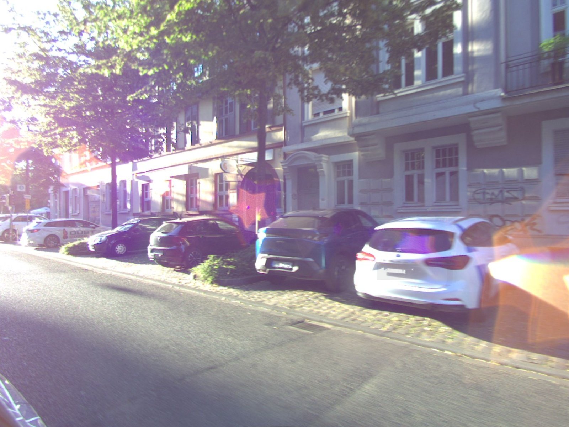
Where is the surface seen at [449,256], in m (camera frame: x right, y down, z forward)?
(2.14, 0.54, 4.60)

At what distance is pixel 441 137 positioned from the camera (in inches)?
442

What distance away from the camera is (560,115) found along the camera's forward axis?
922 centimetres

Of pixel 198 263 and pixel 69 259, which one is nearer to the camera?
pixel 198 263

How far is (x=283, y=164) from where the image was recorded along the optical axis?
1510 centimetres

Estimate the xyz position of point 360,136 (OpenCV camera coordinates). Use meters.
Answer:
(2.62, -2.58, 12.22)

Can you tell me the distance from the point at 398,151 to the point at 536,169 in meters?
3.98

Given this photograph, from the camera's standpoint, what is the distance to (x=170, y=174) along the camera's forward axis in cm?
2164

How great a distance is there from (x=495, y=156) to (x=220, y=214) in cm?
1269

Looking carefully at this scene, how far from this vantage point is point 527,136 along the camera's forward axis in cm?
972

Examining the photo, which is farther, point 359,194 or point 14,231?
point 14,231

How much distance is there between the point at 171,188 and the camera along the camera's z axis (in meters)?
23.1

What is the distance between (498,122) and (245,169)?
35.6ft

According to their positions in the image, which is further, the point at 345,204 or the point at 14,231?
the point at 14,231

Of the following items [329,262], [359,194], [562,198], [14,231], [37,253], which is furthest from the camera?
[14,231]

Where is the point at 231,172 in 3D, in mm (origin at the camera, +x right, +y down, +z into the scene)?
(-2606, -1977, 17355)

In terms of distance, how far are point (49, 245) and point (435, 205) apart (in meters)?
18.4

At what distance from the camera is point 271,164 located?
52.9 feet

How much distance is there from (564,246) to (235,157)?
13.4 meters

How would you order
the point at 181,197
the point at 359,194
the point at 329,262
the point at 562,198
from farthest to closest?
the point at 181,197 > the point at 359,194 > the point at 562,198 > the point at 329,262

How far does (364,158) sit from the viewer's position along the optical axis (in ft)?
41.8

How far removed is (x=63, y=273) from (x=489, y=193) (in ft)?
41.4

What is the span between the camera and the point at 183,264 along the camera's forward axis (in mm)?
9981
